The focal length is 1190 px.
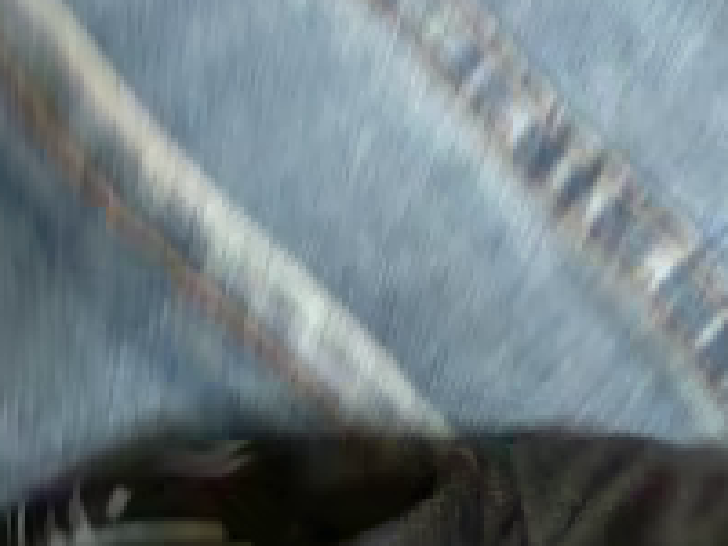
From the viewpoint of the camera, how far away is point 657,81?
0.131 m

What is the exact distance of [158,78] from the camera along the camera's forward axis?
11.3 cm

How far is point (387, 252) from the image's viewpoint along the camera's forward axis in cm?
12.2

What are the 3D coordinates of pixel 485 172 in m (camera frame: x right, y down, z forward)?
(0.013, -0.011, 0.127)

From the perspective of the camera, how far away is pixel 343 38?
0.410ft

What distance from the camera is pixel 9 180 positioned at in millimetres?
104

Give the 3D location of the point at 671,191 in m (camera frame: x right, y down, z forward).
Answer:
(0.034, -0.009, 0.130)

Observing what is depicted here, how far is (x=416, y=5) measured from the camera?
0.128m

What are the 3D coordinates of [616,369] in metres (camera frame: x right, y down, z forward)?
(0.027, 0.010, 0.127)

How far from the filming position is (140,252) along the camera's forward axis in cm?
10.7

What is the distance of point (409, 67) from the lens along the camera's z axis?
12.7 centimetres

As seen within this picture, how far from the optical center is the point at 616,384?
12.7 centimetres
